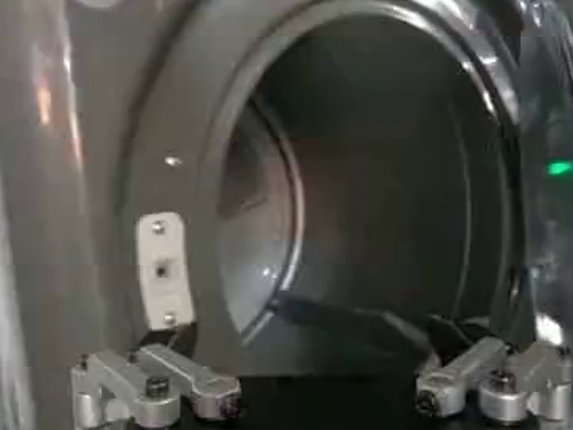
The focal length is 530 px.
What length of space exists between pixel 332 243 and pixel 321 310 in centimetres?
13.8

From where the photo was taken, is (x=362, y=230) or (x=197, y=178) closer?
(x=197, y=178)

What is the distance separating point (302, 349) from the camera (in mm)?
926

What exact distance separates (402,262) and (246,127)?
385mm

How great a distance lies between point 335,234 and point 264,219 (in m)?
0.143

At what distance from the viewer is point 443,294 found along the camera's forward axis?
748mm

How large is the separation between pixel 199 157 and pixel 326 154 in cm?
60.3

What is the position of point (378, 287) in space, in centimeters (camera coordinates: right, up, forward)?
(15.1, -11.9, 86.0)

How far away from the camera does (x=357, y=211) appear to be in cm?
90.8

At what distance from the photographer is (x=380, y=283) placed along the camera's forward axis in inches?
33.85

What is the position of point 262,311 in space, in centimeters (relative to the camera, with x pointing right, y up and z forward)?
(-4.4, -18.0, 98.1)

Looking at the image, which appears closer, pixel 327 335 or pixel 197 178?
pixel 197 178

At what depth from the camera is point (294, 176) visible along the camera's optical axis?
1.005 m

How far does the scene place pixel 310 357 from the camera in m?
0.915

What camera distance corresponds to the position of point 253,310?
978 millimetres

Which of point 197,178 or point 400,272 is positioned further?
point 400,272

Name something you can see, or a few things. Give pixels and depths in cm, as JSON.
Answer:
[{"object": "drum", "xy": [370, 194], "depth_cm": 87.8}]

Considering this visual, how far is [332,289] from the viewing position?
92.9cm
